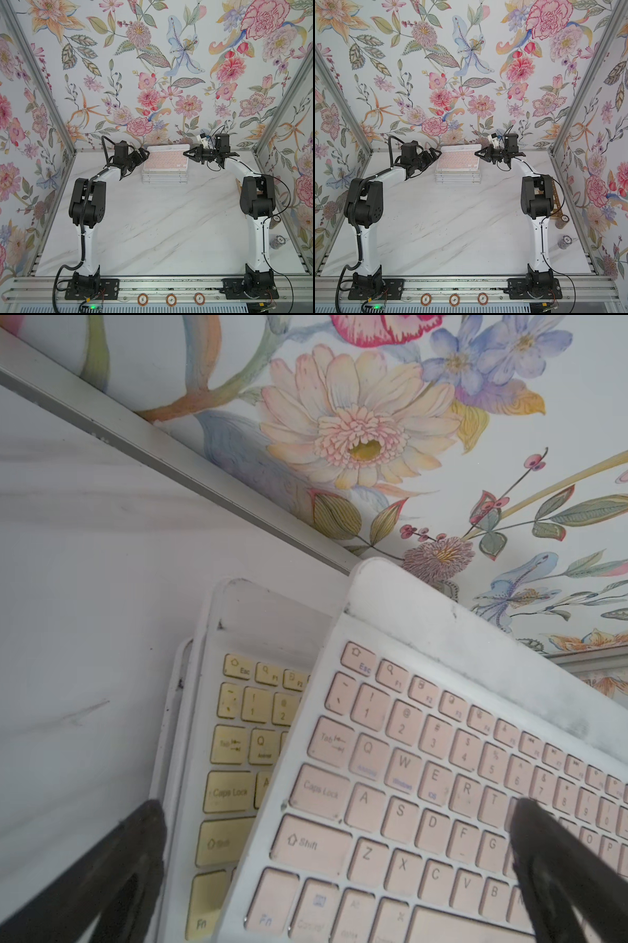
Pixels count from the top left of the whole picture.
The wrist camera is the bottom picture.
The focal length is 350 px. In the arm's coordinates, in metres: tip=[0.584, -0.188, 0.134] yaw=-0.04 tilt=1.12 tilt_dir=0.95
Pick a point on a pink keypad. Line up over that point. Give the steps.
Pink keypad: at (440, 777)
Going straight down, the gripper lands at: (275, 812)
Error right in the picture ≈ 0.061 m
Error up in the picture ≈ 0.009 m
Picture right, in the arm's axes = (cos(yaw), sin(yaw)) = (cos(-0.04), sin(-0.04)) = (0.999, -0.040)
Picture up, in the arm's axes = (-sin(yaw), cos(yaw)) = (0.040, 0.999)
Move = error right × picture right + error up × picture up = 0.061 × (0.999, -0.040) + 0.009 × (0.040, 0.999) = (0.061, 0.007) m
Goal = tip + move = (0.584, -0.188) + (0.061, 0.007) = (0.645, -0.181) m
Length of the move = √(0.061² + 0.007²) = 0.061 m
Lined up before the move (within 0.02 m)? 0.061 ≥ 0.02, so no
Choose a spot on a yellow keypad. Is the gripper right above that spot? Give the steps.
Yellow keypad: at (239, 750)
Going straight down, the gripper lands at: (275, 812)
Error right in the picture ≈ 0.011 m (measured parallel to the ground, though from here the point appears left of the landing spot)
Error up in the picture ≈ 0.019 m
Picture right, in the arm's axes = (cos(yaw), sin(yaw)) = (cos(-0.04), sin(-0.04)) = (0.999, -0.040)
Picture up, in the arm's axes = (-sin(yaw), cos(yaw)) = (0.040, 0.999)
Move = error right × picture right + error up × picture up = 0.011 × (0.999, -0.040) + 0.019 × (0.040, 0.999) = (0.012, 0.019) m
Goal = tip + move = (0.584, -0.188) + (0.012, 0.019) = (0.596, -0.169) m
Length of the move = √(0.012² + 0.019²) = 0.022 m
Lined up (within 0.02 m)? 0.022 ≥ 0.02, so no
